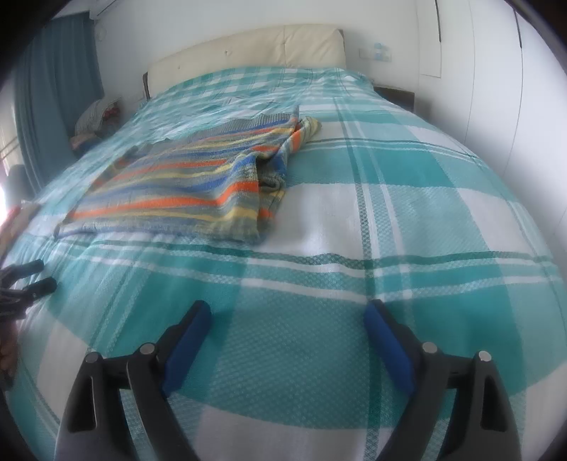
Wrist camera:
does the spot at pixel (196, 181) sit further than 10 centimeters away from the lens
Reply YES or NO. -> YES
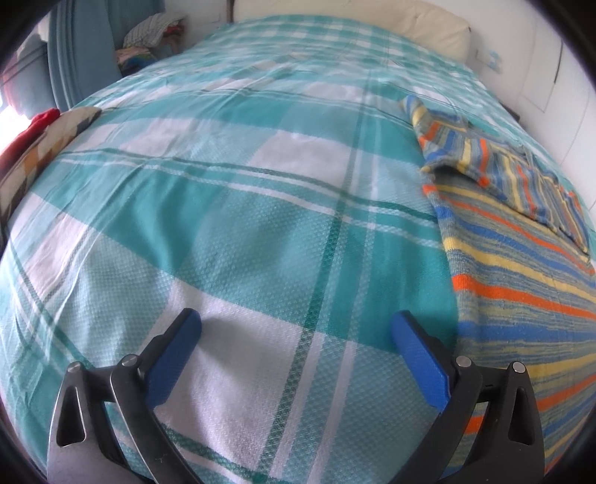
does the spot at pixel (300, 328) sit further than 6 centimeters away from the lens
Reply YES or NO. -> YES
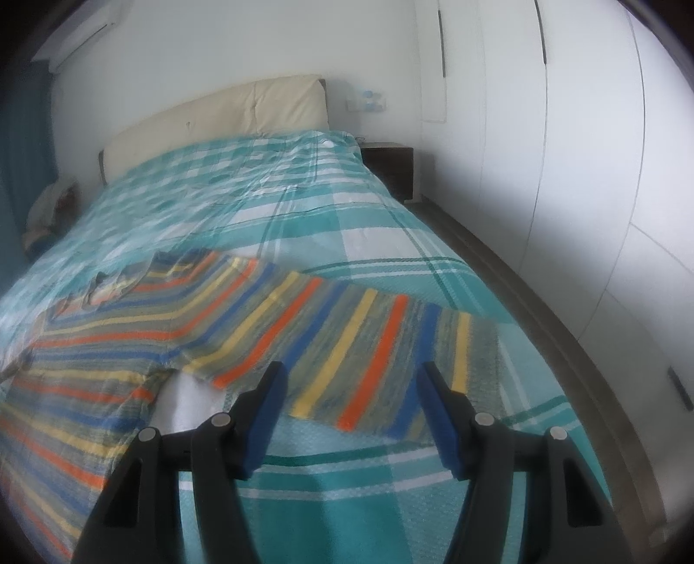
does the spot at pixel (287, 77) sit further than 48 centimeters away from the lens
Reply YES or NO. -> YES
